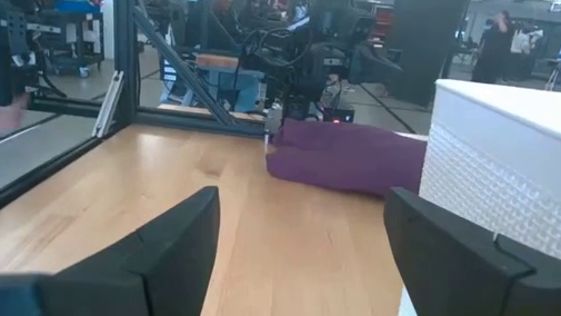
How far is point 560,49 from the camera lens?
3.581 m

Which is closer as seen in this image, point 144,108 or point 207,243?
point 207,243

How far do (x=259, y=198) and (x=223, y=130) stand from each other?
28.4 cm

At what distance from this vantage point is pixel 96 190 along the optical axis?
47.4 centimetres

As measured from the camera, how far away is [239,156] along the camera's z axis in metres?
0.650

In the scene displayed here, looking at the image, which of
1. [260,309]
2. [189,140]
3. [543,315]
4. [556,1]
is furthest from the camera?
[556,1]

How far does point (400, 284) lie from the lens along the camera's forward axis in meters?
0.373

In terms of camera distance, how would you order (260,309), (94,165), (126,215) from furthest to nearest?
(94,165), (126,215), (260,309)

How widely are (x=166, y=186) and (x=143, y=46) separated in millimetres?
351

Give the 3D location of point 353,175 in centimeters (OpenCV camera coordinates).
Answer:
(11.1, 2.6, 55.4)

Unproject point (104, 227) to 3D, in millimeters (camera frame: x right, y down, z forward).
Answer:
(-198, 78, 399)

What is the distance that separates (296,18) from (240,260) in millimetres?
472

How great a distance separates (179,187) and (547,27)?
4.289m

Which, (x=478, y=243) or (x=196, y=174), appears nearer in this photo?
(x=478, y=243)

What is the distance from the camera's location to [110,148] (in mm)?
614

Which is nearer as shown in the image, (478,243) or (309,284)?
(478,243)

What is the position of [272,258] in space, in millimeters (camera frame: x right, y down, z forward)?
(-9, 107, 386)

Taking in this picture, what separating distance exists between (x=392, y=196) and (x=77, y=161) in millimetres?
564

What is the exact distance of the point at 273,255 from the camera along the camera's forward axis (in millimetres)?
391

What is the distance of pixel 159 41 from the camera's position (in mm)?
694

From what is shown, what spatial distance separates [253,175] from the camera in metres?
0.580

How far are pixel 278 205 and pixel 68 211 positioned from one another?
26.2 cm

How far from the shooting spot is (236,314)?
12.10 inches
